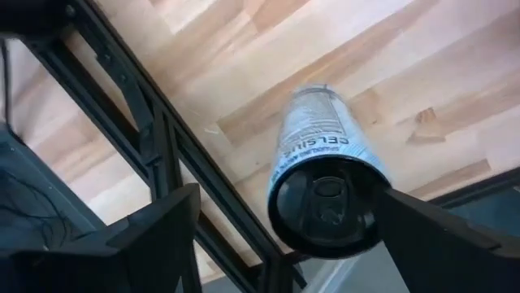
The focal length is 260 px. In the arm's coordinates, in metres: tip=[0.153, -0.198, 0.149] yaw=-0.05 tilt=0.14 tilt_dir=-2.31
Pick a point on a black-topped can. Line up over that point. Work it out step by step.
Black-topped can: at (327, 174)
Where the gripper would land: (286, 188)
Offset right in the picture ≈ 0.017 m
Offset up in the picture ≈ 0.008 m
Picture right, in the arm's axes = (cos(yaw), sin(yaw)) = (cos(-0.05), sin(-0.05)) = (0.999, -0.050)
Picture up, in the arm's axes = (-sin(yaw), cos(yaw)) = (0.050, 0.999)
Move = offset right · picture right + offset up · picture up = 0.017 · (0.999, -0.050) + 0.008 · (0.050, 0.999) = (0.017, 0.007) m
Goal = tip + move = (0.153, -0.198) + (0.017, 0.007) = (0.170, -0.191) m
Distance to move = √(0.017² + 0.007²) = 0.018 m
Already lined up (within 0.02 m)? 0.018 < 0.02, so yes
